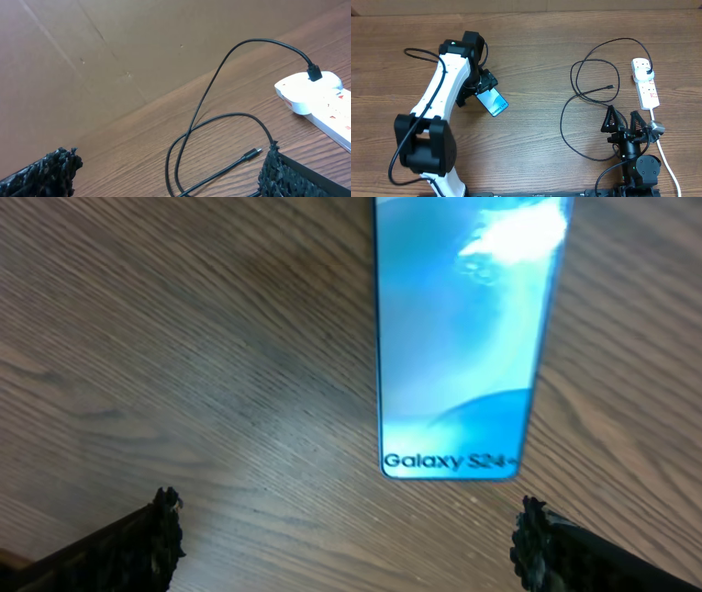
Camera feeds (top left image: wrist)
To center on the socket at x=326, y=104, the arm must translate right.
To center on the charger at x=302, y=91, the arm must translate right.
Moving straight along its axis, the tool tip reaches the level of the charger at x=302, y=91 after 17.9 cm.
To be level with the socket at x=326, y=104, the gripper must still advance 16.4 cm.
